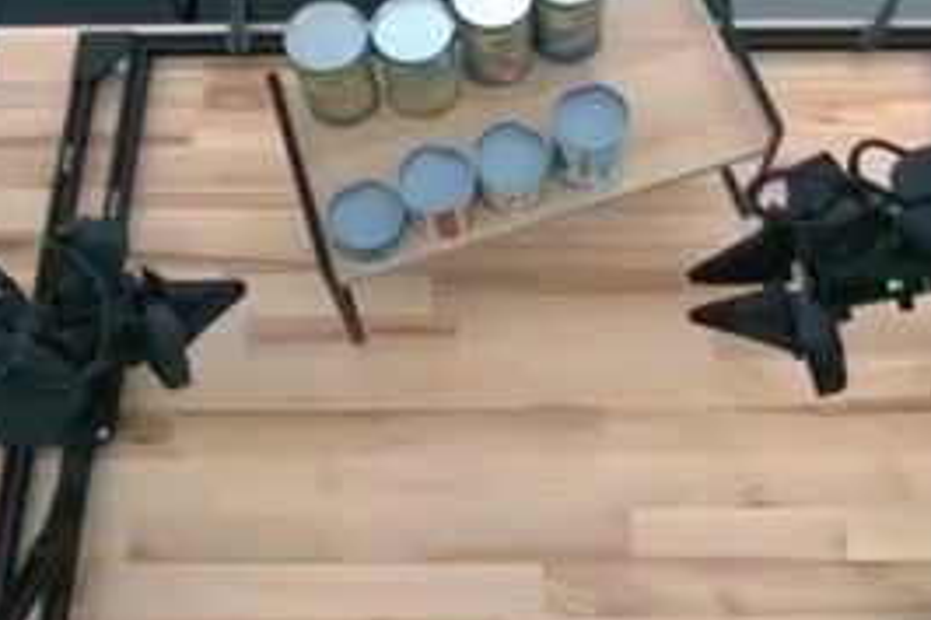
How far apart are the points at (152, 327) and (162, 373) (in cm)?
3.4
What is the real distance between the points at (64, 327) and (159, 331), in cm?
8.6
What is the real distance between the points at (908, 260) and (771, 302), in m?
0.090
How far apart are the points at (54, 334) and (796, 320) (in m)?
0.524
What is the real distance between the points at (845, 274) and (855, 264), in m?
0.014
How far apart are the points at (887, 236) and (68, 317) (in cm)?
57.6
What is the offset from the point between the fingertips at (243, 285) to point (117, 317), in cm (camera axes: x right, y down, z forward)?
-7.4, 1.8, -7.6
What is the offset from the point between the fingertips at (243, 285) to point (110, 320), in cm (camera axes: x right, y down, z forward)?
-7.8, 2.0, -7.9
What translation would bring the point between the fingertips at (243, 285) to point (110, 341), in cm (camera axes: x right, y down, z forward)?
-7.8, 3.6, -7.9
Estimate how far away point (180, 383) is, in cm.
79.6
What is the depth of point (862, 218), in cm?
67.6
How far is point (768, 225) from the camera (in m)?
0.772
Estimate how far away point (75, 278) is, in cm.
82.5
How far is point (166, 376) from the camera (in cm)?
78.9
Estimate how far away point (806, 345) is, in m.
0.672
